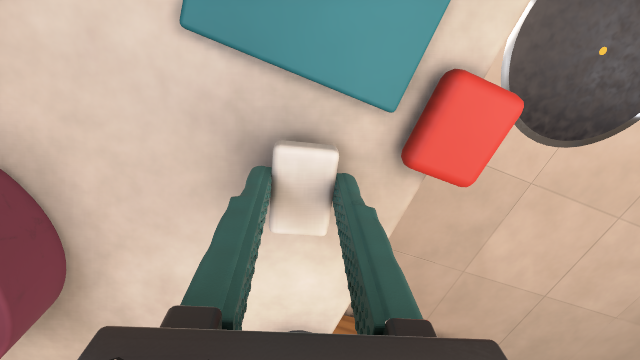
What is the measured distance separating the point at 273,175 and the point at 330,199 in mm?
34

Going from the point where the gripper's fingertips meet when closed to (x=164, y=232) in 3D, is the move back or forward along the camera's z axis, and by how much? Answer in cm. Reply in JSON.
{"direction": "forward", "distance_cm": 3.2}

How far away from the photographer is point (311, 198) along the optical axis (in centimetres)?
16.2

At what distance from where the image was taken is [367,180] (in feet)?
0.626

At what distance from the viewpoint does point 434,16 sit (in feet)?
0.476

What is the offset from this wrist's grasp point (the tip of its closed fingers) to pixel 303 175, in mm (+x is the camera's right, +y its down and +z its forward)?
(1, -4, -12)

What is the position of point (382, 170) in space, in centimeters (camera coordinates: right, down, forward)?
(4.0, -0.6, 18.8)

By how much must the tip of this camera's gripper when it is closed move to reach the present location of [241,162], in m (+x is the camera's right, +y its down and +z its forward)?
(-0.039, -0.013, 0.013)

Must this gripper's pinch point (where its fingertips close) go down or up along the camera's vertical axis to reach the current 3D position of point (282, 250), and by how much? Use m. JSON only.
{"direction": "down", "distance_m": 0.049}

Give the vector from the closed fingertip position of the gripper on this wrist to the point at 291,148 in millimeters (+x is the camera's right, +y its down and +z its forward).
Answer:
(-5, -18, -18)

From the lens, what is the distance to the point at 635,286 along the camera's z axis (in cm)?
150.9

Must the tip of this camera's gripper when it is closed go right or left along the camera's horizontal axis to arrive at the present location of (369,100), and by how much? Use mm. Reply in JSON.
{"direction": "right", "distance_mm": 37}

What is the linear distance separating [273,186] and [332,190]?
3.2 cm

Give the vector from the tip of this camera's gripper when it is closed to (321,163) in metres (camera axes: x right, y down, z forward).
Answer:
(0.011, -0.010, -0.015)

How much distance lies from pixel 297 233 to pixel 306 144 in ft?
0.173

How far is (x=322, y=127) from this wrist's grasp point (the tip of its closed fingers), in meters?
0.035

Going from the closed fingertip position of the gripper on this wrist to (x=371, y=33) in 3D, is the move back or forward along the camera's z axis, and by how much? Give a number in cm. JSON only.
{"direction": "back", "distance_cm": 2.1}

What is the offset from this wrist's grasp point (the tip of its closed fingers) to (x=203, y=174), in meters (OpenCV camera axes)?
(-0.063, -0.005, 0.015)

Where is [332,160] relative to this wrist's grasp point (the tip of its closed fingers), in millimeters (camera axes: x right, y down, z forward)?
(16, -12, -15)

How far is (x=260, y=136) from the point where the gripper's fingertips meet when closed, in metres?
0.038
